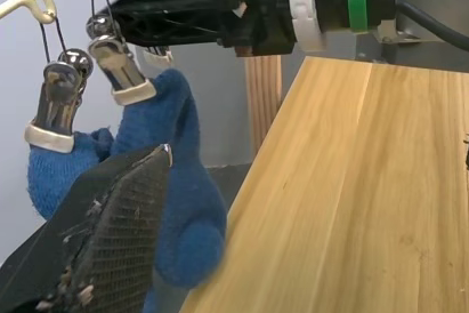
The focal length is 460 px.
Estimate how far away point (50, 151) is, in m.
0.20
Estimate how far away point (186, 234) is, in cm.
30.2
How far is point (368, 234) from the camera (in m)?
0.39
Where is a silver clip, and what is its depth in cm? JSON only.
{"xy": [131, 87], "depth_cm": 23.1}
